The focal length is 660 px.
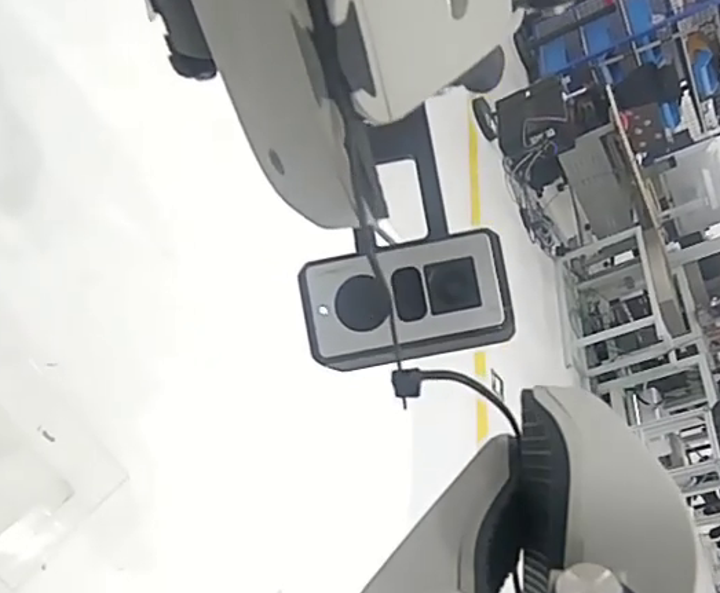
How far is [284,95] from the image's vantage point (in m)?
0.115

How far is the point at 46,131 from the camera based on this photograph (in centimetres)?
50.2

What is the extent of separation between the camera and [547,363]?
3.949 m

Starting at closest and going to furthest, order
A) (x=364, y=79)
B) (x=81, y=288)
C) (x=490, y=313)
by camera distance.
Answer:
1. (x=364, y=79)
2. (x=490, y=313)
3. (x=81, y=288)

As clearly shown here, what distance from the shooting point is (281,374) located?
61.6 cm

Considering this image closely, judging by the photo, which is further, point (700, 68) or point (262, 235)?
point (700, 68)

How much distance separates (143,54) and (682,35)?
16.726ft

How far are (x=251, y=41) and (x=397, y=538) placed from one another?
2.042 ft

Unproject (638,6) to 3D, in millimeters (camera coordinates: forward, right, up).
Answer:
(4829, 2010, 2114)

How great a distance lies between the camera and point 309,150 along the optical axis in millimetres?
118

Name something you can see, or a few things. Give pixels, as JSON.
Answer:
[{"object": "clear plastic bag", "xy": [15, 482]}]

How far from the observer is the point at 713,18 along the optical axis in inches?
183.49

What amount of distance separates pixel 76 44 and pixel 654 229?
450.4 cm

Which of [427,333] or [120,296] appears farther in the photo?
[120,296]

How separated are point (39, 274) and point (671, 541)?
0.440 m

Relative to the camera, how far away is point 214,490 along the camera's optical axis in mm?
496

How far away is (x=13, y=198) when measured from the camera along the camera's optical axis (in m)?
0.457

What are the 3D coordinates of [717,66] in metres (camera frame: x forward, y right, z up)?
(4.771, 2.635, 1.737)
